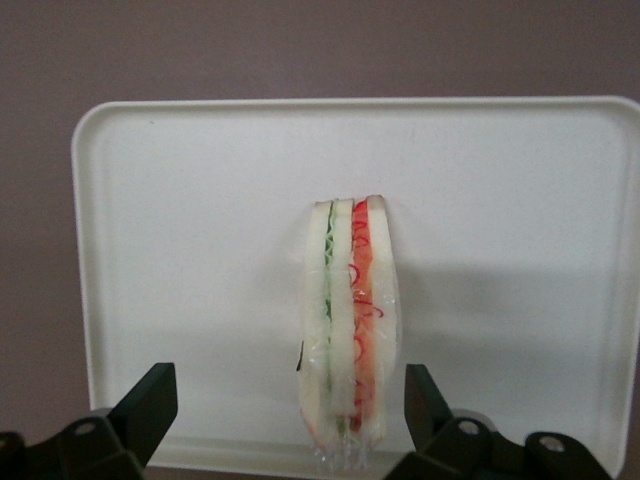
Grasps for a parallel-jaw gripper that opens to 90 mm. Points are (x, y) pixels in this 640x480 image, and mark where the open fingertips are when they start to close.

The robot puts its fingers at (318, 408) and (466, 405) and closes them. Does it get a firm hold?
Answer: No

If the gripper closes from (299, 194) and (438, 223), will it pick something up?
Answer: No

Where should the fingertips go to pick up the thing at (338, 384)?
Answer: [[285, 310], [417, 314]]

